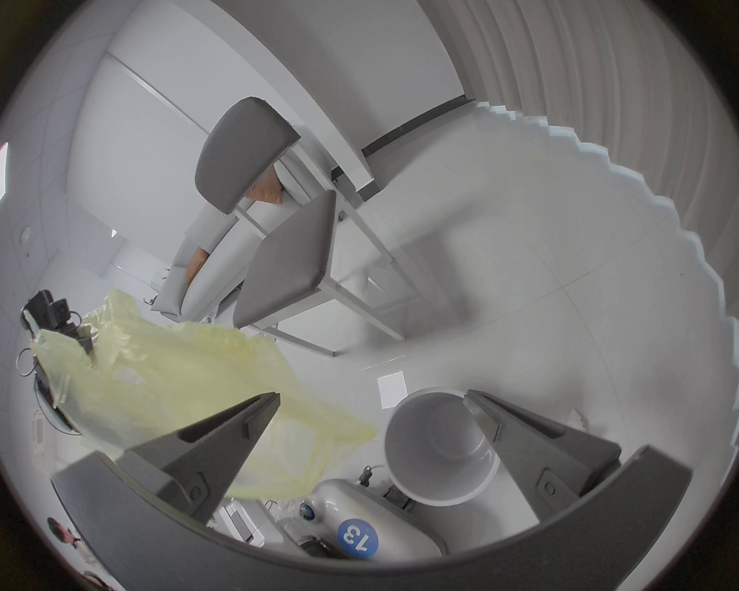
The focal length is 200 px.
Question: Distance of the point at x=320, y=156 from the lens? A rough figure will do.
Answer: 139cm.

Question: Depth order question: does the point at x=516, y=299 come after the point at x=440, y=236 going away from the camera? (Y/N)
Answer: N.

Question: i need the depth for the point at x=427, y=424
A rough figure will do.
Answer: 51cm.

